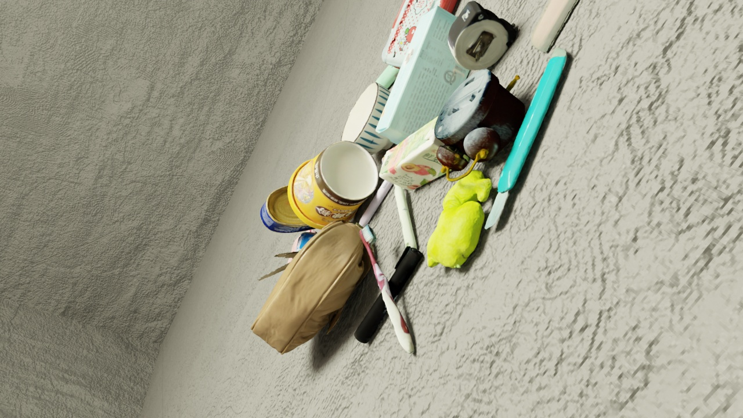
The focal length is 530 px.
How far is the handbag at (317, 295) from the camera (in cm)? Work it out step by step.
Edges: (354, 223), (274, 349)
Physical size across the line of sight ≈ 20.6 cm
Apparent size = √((354 − 274)² + (349 − 223)²) = 149 px
Depth = focal length × physical size / apparent size = 530 × 20.6 / 149 = 73.3 cm
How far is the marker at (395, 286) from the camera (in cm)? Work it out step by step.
Edges: (417, 249), (360, 342)
Physical size across the line of sight ≈ 12.6 cm
Apparent size = √((417 − 360)² + (342 − 249)²) = 109 px
Depth = focal length × physical size / apparent size = 530 × 12.6 / 109 = 61.3 cm
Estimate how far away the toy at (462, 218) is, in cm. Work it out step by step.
Edges: (480, 170), (444, 266)
Physical size across the line of sight ≈ 10.1 cm
Apparent size = √((480 − 444)² + (266 − 170)²) = 103 px
Depth = focal length × physical size / apparent size = 530 × 10.1 / 103 = 52.0 cm
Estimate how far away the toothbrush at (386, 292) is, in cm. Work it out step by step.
Edges: (363, 228), (410, 354)
Physical size across the line of sight ≈ 15.1 cm
Apparent size = √((410 − 363)² + (354 − 228)²) = 134 px
Depth = focal length × physical size / apparent size = 530 × 15.1 / 134 = 59.7 cm
